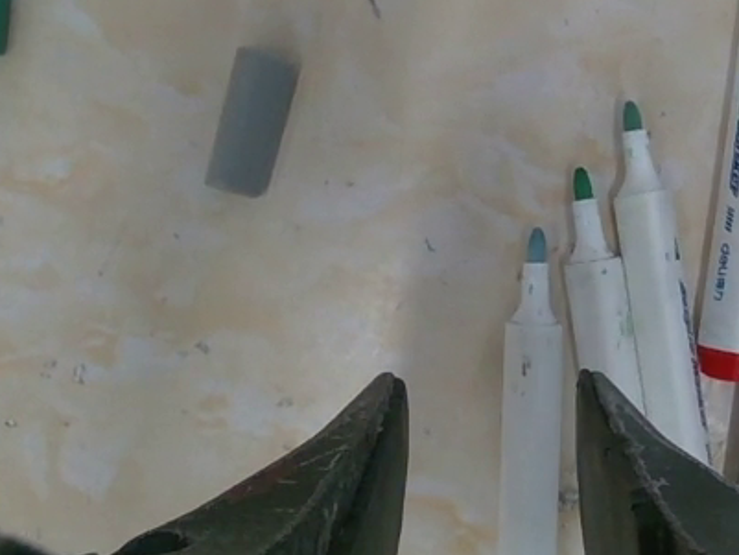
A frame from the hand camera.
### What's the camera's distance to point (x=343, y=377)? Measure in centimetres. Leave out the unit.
18.2

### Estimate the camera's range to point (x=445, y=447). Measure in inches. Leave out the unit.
7.0

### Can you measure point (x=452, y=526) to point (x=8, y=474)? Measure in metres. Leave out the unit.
0.100

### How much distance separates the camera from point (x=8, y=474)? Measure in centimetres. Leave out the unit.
19.5

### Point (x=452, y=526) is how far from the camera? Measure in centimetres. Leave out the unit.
17.9

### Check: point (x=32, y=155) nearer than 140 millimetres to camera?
No

